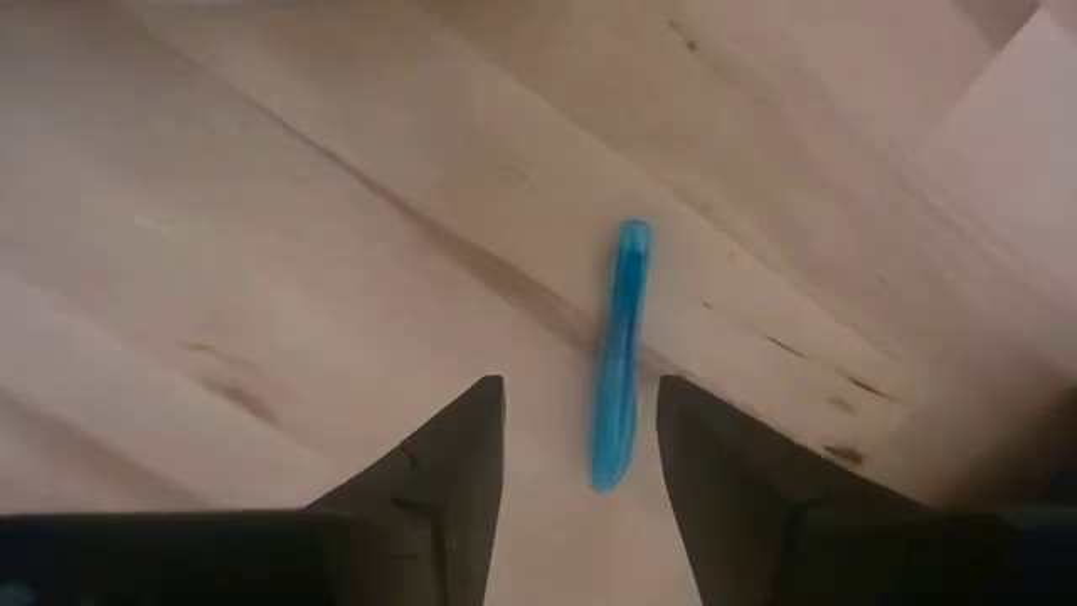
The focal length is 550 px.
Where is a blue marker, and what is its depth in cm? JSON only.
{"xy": [618, 350], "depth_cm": 17.1}
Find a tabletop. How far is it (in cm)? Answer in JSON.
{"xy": [253, 253], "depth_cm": 16.9}
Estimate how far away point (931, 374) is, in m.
0.17
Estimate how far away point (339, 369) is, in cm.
18.0
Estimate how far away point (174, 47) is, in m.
0.15
